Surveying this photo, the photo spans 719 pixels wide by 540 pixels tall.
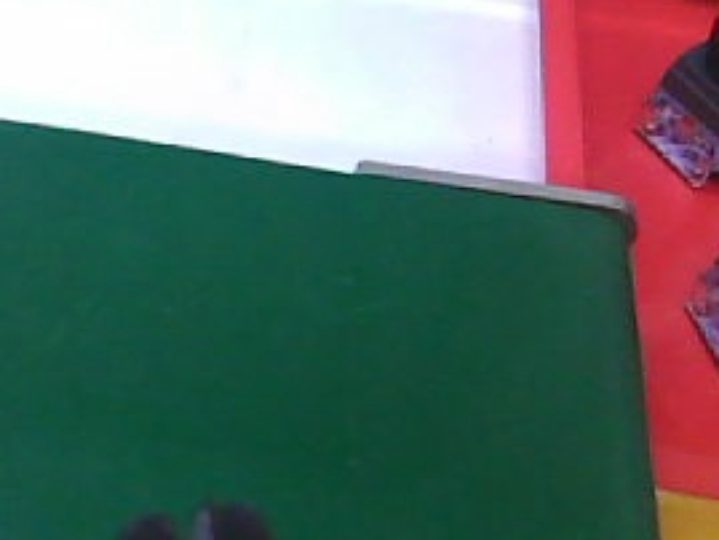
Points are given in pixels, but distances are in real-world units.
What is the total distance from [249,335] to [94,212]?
0.176 feet

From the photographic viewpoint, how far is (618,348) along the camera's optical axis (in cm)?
35.0

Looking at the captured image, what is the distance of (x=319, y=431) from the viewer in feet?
1.043

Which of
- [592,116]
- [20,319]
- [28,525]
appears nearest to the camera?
[28,525]

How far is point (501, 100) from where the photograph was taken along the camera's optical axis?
0.490m

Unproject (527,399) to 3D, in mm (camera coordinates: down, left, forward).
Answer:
(32, -41, 335)

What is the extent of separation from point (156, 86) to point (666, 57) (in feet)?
0.639

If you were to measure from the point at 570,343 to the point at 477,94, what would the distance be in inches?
6.49

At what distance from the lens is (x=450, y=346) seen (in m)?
0.340

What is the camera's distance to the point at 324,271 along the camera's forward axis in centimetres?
34.5

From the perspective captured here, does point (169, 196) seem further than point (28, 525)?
Yes

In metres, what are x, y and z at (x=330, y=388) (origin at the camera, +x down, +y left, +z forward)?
(0.029, 0.007, 0.325)

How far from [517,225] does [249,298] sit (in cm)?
7.9

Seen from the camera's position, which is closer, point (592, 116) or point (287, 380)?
point (287, 380)

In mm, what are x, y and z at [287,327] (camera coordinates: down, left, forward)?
(15, 18, 333)

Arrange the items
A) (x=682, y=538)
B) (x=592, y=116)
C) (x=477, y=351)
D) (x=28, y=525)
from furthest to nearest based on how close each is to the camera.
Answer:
(x=592, y=116) → (x=682, y=538) → (x=477, y=351) → (x=28, y=525)

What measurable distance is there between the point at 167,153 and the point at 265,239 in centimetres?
3.8

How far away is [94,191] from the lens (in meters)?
0.344

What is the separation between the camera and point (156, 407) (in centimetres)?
31.2

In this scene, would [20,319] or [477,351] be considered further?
[477,351]

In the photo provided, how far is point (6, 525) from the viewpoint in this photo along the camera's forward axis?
28.7 centimetres

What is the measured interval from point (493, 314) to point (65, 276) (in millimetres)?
110

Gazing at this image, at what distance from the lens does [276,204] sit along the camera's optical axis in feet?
1.160
